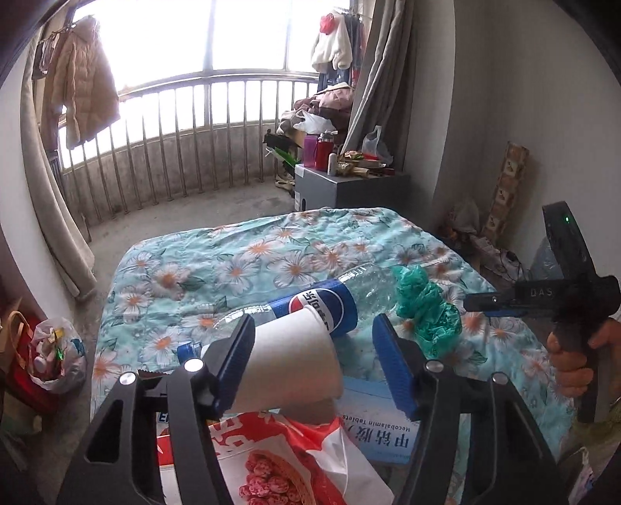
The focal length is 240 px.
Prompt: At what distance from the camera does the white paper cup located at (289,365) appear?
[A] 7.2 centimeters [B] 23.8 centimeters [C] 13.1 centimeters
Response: C

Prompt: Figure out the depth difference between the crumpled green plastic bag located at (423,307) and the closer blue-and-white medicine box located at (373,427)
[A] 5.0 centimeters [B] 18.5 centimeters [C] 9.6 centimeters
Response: C

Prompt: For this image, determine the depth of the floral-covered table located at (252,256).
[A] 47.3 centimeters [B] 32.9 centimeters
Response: B

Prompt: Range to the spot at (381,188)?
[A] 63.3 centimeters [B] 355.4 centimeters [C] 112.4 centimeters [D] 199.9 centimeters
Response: C

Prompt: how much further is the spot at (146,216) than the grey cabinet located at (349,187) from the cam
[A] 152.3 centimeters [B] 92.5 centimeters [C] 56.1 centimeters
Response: C

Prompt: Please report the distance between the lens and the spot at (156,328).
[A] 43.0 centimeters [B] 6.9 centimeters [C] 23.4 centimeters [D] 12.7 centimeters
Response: C

